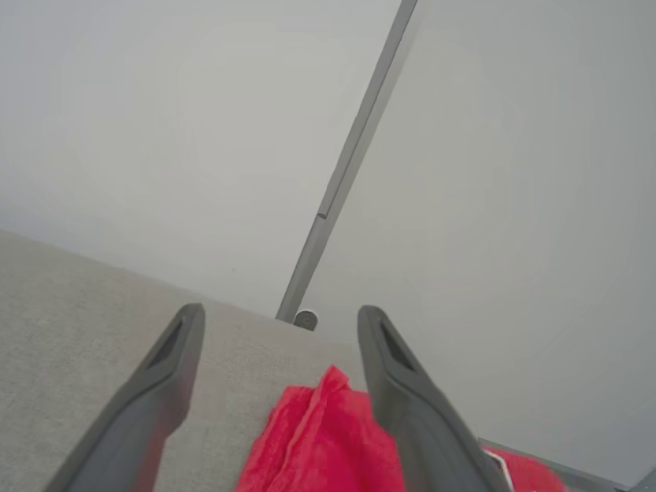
### Is the separation between the red cloth @ (316,453) and the camera under 170 mm? It may not be in the frame, in which case answer skip.
no

